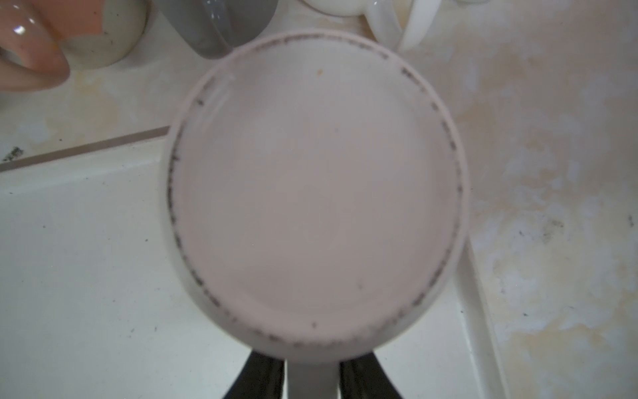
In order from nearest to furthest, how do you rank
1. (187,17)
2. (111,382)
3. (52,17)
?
(187,17) → (52,17) → (111,382)

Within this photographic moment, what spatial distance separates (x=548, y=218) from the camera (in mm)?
137

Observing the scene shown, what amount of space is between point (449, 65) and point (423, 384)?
182mm

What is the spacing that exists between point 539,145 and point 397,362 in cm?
15.3

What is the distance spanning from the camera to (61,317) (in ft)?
0.414

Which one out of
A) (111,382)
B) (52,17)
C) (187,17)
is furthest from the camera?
(111,382)

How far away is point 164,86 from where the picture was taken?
142 millimetres

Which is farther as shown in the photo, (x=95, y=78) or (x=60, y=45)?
(x=95, y=78)

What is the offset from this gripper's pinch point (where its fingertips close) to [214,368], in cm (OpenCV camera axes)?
(-5.2, 4.4, 3.1)

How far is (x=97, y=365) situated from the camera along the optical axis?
0.124 m

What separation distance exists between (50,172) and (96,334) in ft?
0.300

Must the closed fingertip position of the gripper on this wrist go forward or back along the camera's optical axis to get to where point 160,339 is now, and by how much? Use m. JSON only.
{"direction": "forward", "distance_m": 0.032}

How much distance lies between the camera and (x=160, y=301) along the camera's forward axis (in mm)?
128

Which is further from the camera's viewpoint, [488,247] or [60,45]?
[488,247]

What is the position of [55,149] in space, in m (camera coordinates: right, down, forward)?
(-0.157, -0.023, 0.137)

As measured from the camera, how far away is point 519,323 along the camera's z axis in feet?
0.429

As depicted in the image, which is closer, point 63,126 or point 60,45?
point 60,45

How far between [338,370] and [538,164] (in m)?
0.168

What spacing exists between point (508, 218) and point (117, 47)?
25.3 cm

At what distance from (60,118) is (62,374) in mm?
140

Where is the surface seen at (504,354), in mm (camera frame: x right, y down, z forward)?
(113, 89, 129)

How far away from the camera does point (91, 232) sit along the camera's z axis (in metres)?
0.130

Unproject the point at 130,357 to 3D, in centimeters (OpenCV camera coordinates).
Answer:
(-10.1, 8.8, 12.5)

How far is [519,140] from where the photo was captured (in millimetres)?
142

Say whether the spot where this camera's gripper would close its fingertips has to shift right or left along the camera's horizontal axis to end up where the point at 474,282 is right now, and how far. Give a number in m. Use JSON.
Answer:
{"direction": "right", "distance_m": 0.096}

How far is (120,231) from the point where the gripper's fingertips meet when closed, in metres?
0.119

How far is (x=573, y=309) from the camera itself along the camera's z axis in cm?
13.2
